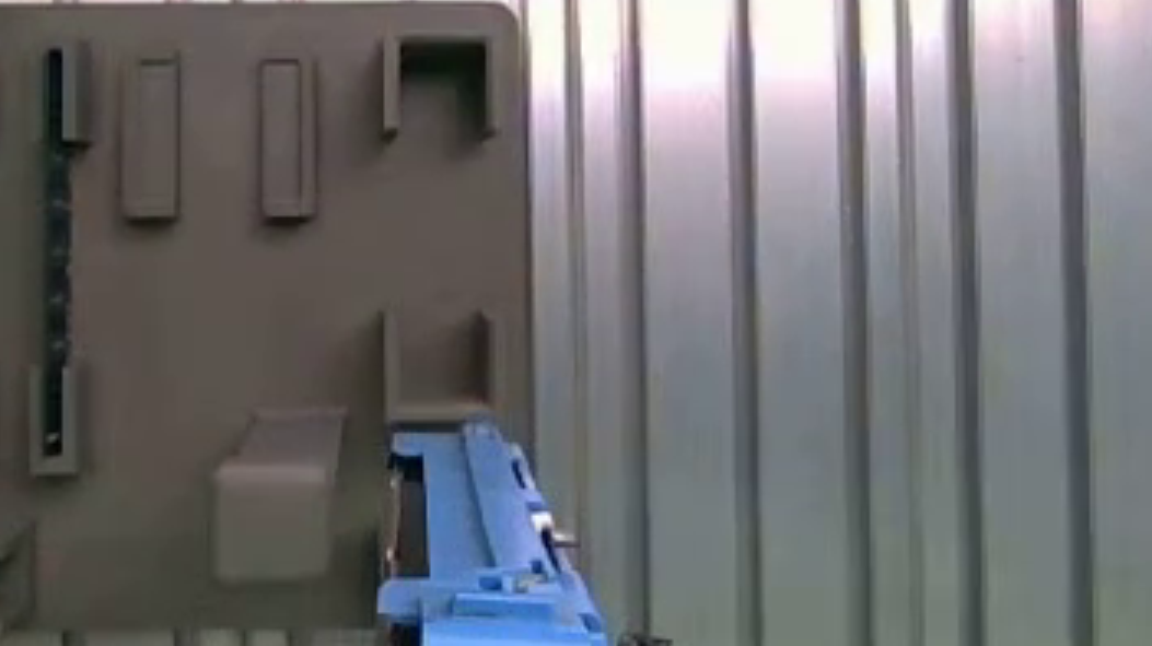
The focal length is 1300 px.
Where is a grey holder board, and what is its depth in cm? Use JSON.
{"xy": [224, 231], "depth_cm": 44.5}
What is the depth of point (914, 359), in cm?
45.9
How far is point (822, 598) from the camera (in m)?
0.46
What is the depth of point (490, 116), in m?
0.43
